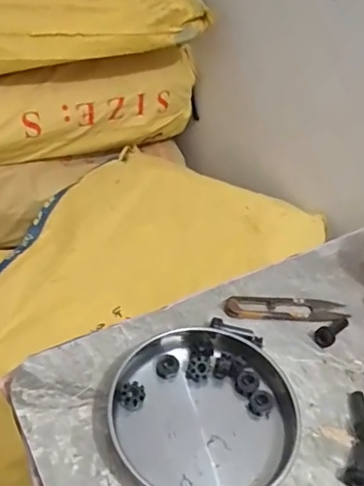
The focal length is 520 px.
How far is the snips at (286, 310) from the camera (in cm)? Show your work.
Edges: (223, 308), (348, 314)
Actual size ~ 11.8 cm
Size in pixels = sqrt((348 - 223)**2 + (314 - 308)**2) = 125 px
Depth = focal length * actual size / size in pixels = 520 * 11.8 / 125 = 49.1 cm
